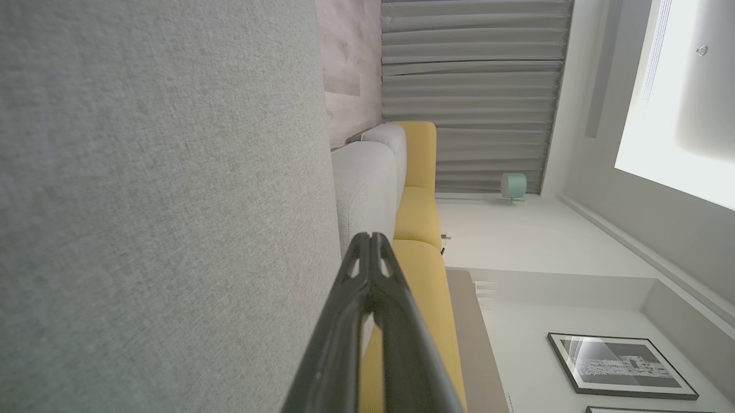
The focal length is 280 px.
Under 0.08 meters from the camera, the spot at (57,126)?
No.
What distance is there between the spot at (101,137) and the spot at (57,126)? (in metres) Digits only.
0.018
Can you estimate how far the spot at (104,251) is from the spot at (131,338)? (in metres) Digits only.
0.047
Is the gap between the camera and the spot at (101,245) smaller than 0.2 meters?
Yes.
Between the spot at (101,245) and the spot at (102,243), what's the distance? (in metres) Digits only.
0.001
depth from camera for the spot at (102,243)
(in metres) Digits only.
0.121
